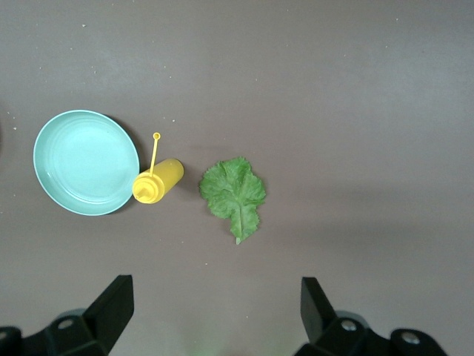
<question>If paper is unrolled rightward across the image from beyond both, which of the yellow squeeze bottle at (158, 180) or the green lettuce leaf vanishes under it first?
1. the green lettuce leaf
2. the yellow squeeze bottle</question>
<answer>2.</answer>
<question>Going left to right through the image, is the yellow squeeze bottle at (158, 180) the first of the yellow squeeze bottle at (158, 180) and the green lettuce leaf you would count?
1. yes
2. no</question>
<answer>1.</answer>
